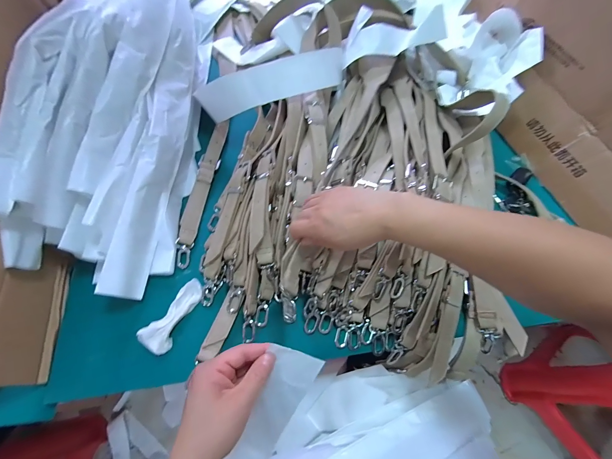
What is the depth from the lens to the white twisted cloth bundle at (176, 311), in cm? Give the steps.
Edge pixels: (201, 285), (142, 345)
Actual span across the view: about 11.2 cm
Span in the image = sqrt((201 - 142)^2 + (345 - 285)^2) = 84 px
Focal length: about 280 px
Distance from the camera = focal length * actual span / span in the image = 280 * 11.2 / 84 = 37.3 cm
